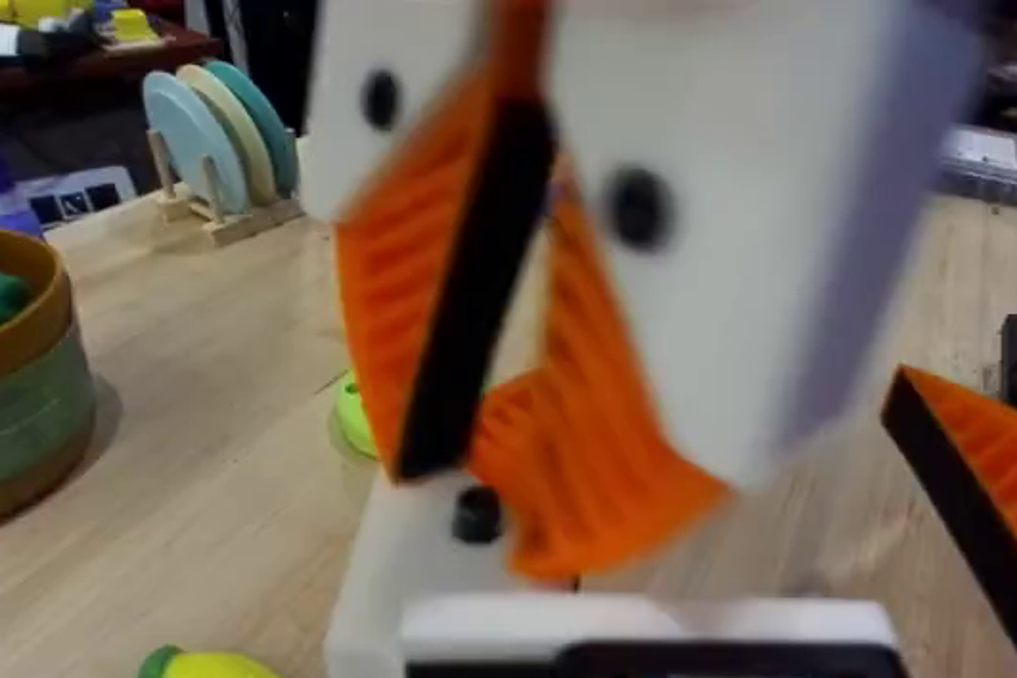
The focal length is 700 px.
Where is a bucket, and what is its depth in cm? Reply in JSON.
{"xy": [8, 374], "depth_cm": 30.4}
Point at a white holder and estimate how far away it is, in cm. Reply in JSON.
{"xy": [401, 587], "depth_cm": 14.2}
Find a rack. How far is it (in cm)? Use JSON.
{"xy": [253, 226], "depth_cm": 57.8}
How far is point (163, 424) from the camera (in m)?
0.397
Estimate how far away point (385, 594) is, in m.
0.141
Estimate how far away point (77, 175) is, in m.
1.381
